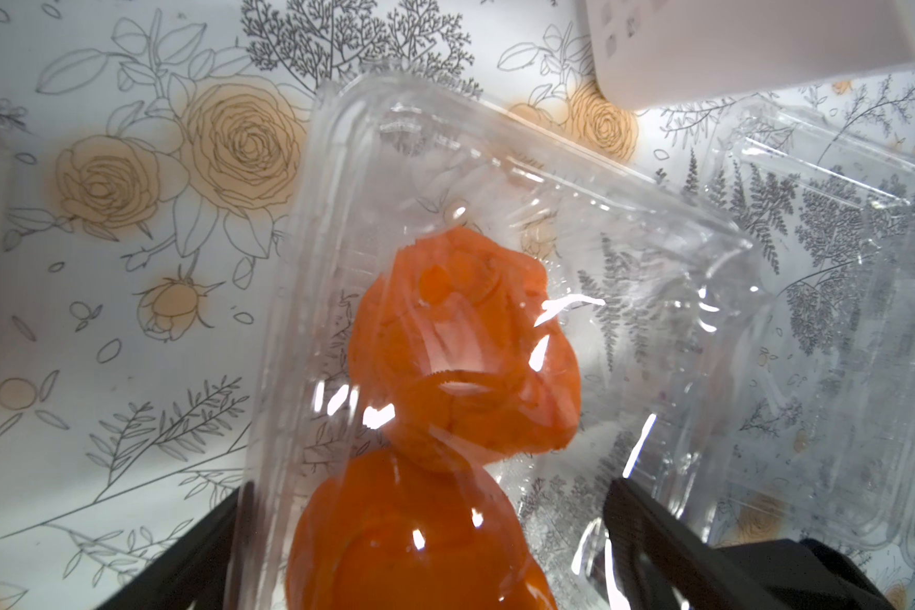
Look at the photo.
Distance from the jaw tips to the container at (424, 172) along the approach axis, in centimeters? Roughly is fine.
8 centimeters
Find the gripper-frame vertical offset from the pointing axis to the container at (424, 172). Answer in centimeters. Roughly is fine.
7 centimeters up
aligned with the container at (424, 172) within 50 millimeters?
no
